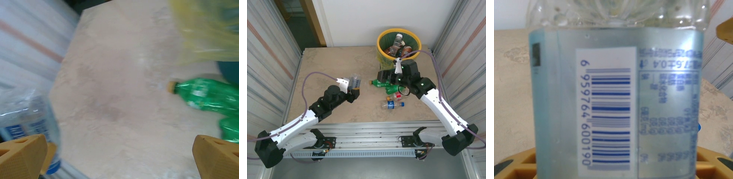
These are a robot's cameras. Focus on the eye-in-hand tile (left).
### Relative distance to fingertips: is the green bottle at (209, 95) or the bin at (207, 29) closer?
(1) the bin
(2) the green bottle
(1) the bin

